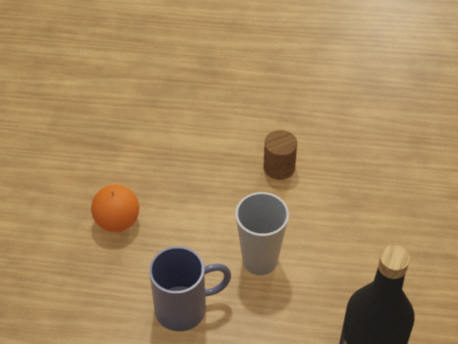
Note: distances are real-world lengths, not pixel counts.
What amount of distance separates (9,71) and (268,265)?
22.68 inches

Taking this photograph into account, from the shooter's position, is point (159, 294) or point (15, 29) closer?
point (159, 294)

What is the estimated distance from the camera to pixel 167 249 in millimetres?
1165

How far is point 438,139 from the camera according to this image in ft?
4.620

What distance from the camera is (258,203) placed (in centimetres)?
121.5

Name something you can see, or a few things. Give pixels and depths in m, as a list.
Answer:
- mug [179,276]: 1.221 m
- cup [261,221]: 1.242 m

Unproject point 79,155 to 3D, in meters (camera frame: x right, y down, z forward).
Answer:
(-0.230, -0.026, 1.390)

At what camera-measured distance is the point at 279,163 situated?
4.353ft

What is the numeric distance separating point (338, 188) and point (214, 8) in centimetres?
44.0

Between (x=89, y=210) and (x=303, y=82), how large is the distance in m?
0.415

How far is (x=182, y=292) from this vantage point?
1.126 meters

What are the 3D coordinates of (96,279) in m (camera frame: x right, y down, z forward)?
(-0.184, 0.148, 1.253)

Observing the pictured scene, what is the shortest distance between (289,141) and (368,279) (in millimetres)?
232

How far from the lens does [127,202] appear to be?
126.3 centimetres

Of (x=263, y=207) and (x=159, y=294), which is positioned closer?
(x=159, y=294)

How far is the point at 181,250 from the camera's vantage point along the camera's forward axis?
1.170m

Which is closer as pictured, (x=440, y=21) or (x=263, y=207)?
(x=263, y=207)

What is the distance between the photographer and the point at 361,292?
991mm
